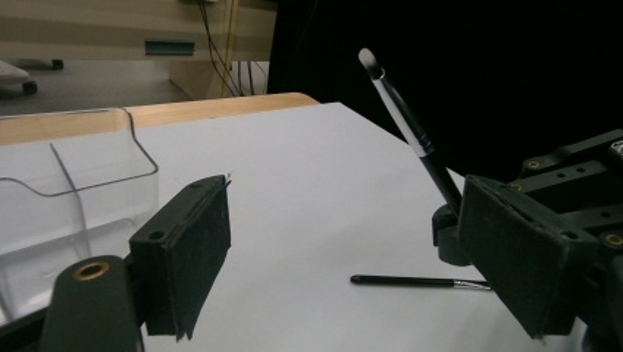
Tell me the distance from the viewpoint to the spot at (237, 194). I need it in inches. 12.9 in.
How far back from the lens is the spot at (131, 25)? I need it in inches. That's 48.3 in.
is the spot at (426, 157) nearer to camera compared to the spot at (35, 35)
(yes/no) yes
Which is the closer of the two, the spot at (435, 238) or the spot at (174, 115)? That would be the spot at (435, 238).
